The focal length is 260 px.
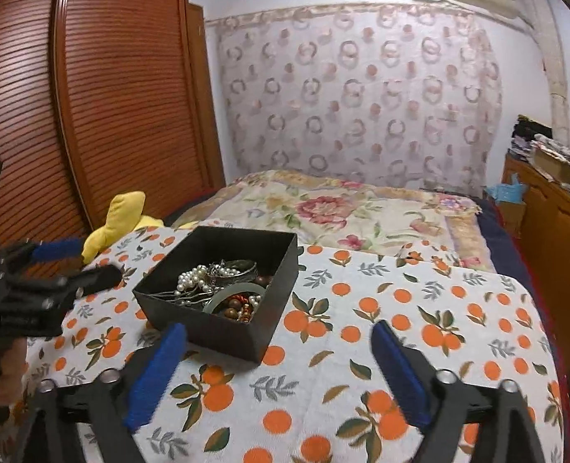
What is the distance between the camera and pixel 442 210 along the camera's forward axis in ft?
3.377

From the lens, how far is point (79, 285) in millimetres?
115

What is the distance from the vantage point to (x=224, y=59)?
184.0 centimetres

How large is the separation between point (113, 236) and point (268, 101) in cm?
179.8

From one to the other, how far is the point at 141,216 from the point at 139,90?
1.991 feet

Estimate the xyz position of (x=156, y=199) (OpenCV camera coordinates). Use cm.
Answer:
(-56.7, -15.4, 102.5)

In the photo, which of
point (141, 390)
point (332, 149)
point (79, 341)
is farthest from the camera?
point (332, 149)

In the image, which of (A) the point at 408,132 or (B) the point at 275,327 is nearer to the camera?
(B) the point at 275,327

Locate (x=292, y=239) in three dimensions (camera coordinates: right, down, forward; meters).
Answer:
(0.008, 0.008, 0.258)

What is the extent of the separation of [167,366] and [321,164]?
2106mm

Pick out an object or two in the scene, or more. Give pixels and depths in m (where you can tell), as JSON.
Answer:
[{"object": "grey-green bangle", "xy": [234, 290]}, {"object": "orange-print cloth", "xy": [321, 390], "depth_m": 0.169}, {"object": "metal bangle", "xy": [241, 265]}, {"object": "slatted wooden doors", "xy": [114, 122], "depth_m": 0.745}, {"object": "yellow plush toy", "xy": [120, 223], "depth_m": 0.560}, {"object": "pearl string", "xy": [193, 277]}]

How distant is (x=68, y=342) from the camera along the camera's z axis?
0.206 meters

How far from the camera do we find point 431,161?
170.7 centimetres

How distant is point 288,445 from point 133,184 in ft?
3.395

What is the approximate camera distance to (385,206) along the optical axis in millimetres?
1104

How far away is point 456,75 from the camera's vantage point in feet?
4.230

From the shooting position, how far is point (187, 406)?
0.522 ft

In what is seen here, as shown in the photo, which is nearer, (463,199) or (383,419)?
(383,419)
